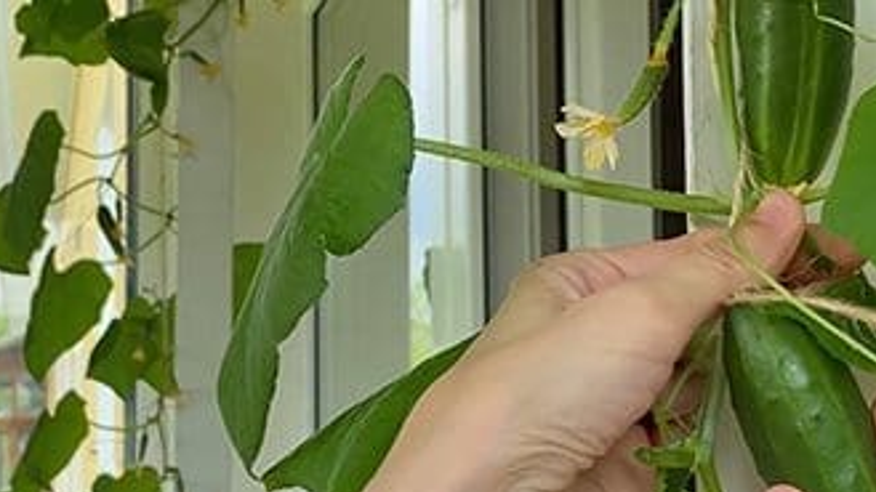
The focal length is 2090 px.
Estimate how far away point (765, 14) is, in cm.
64.4
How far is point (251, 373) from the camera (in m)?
0.714
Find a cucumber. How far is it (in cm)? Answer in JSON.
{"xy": [826, 466], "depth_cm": 62.5}
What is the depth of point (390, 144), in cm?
66.0
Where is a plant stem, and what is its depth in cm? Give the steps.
Position in the image: (579, 182)
Opposite edges: (414, 144), (728, 214)
Apparent span = √((728 - 414)² + (214 - 144)²) = 322 px
Physical span ≈ 10.3 cm
Depth = focal length × physical span / apparent span = 2090 × 10.3 / 322 = 66.9 cm
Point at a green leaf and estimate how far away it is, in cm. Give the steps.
Position in the image: (307, 235)
Opposite edges: (227, 426), (392, 81)
Apparent span = √((392 - 227)² + (426 - 81)²) = 382 px
Physical span ≈ 12.4 cm
Depth = focal length × physical span / apparent span = 2090 × 12.4 / 382 = 67.8 cm
